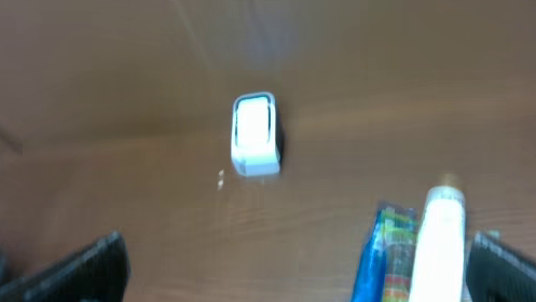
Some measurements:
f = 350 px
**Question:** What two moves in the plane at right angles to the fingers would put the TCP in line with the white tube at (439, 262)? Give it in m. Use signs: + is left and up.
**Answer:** [-0.172, -0.254]

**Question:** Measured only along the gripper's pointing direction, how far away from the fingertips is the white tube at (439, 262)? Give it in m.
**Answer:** 0.242

